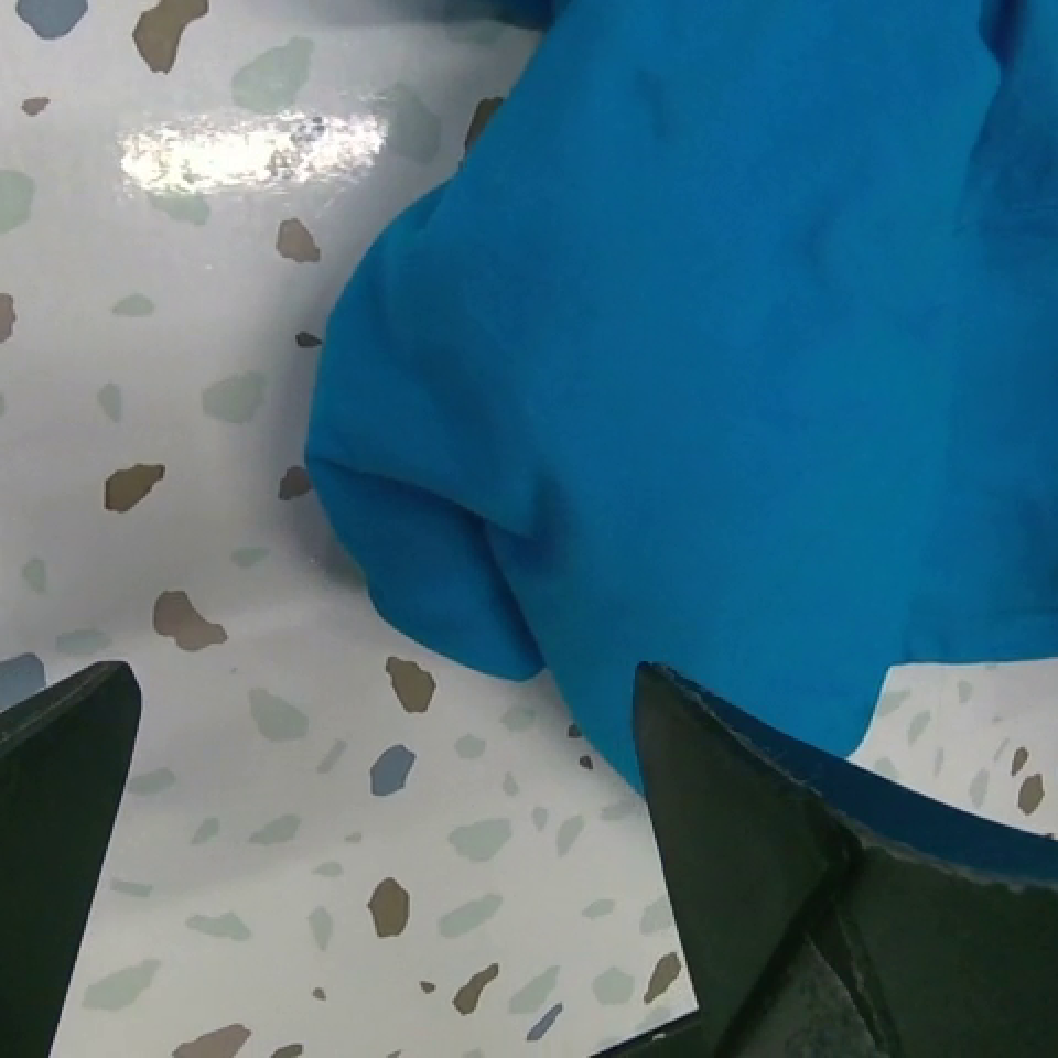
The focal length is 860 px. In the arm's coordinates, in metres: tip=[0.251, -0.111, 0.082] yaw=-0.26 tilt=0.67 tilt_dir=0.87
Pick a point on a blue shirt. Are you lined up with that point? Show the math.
Blue shirt: pixel (702, 373)
Going straight down, the gripper lands at: (300, 567)
Offset right in the image: about 0.076 m
Offset up in the image: about 0.050 m
Image right, in the arm's axes = (cos(yaw), sin(yaw)) = (cos(-0.26), sin(-0.26)) = (0.966, -0.257)
Image up, in the arm's axes = (-sin(yaw), cos(yaw)) = (0.257, 0.966)
Move = offset right * image right + offset up * image up = 0.076 * (0.966, -0.257) + 0.050 * (0.257, 0.966) = (0.086, 0.029) m
New position = tip + move = (0.251, -0.111) + (0.086, 0.029) = (0.337, -0.082) m
Length of the move = sqrt(0.086^2 + 0.029^2) = 0.091 m
Lined up (within 0.02 m)? 0.091 >= 0.02, so no
